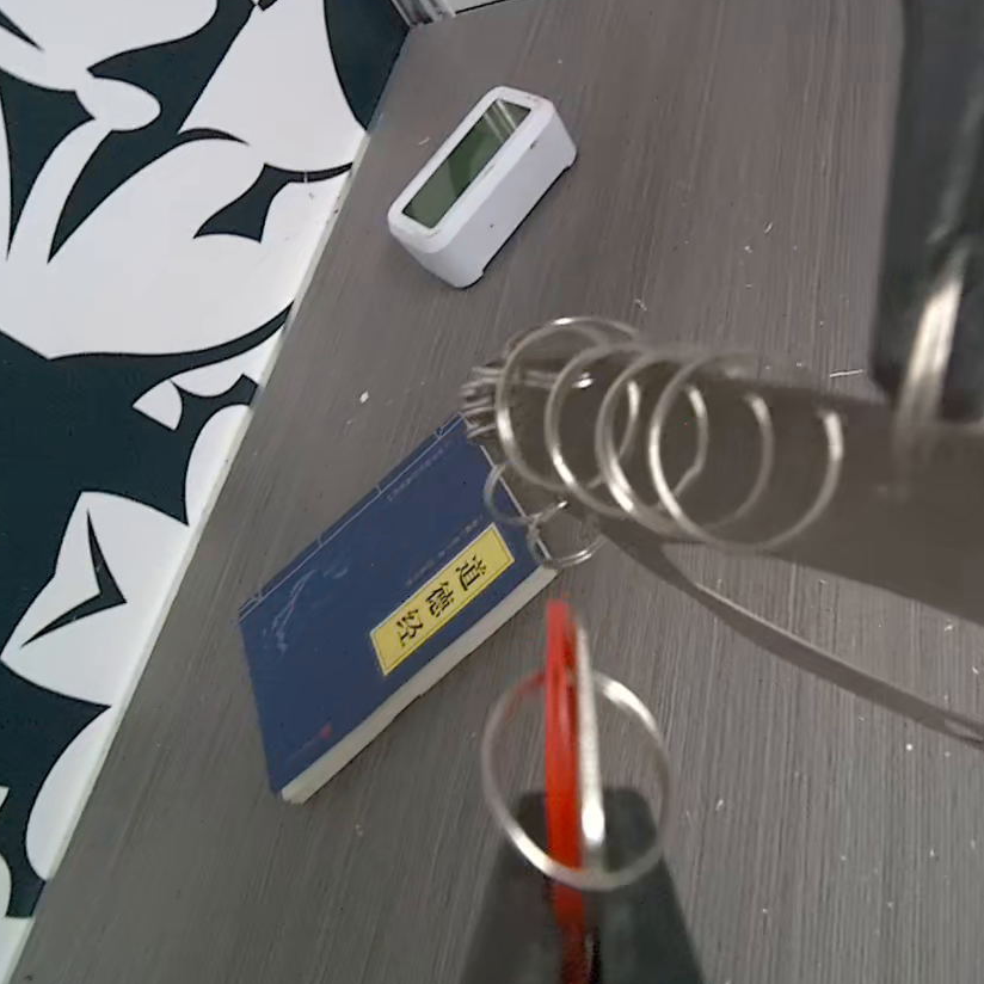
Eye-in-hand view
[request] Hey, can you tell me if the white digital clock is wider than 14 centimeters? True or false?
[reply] false
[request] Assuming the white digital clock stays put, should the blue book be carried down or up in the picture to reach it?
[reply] up
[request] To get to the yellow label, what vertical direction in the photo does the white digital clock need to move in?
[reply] down
